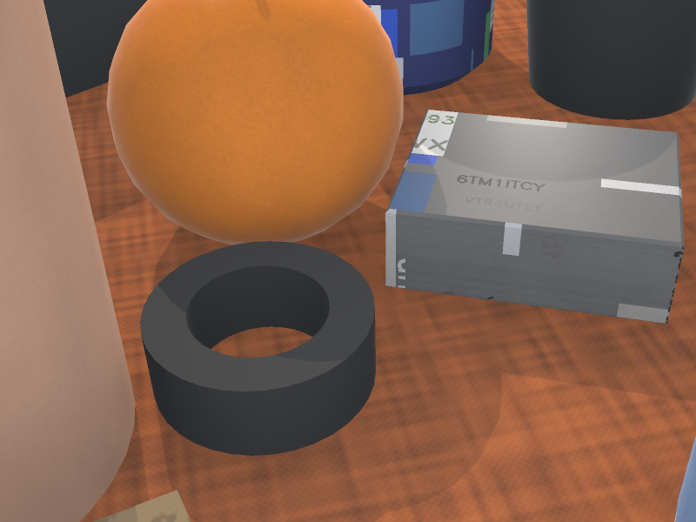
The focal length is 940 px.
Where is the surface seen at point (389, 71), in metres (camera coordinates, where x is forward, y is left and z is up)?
(0.235, -0.010, 0.047)

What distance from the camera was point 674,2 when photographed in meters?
0.28

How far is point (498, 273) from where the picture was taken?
23.3cm

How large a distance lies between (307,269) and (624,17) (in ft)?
0.46

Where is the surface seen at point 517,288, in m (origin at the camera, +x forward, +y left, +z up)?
(0.235, -0.042, -0.007)

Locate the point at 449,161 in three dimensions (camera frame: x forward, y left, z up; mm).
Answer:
(248, -27, 26)

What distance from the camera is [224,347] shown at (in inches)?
8.99

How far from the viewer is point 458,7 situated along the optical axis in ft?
1.03

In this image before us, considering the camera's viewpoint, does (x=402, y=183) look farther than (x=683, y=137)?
No

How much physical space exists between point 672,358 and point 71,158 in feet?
0.47

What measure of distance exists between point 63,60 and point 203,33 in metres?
0.14

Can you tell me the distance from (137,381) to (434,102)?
15.8 centimetres

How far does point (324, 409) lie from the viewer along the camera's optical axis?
19.9 cm

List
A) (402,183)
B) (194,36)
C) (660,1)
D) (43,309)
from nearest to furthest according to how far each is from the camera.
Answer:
(43,309)
(194,36)
(402,183)
(660,1)

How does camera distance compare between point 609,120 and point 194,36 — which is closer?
point 194,36

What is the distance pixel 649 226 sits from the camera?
0.22 m

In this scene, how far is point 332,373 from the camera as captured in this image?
0.20 m

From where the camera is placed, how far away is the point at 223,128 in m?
0.22

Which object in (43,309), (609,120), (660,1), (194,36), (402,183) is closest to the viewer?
(43,309)

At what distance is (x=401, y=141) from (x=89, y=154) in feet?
0.33

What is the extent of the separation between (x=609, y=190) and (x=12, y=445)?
151 mm

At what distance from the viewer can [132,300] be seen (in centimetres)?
24.4
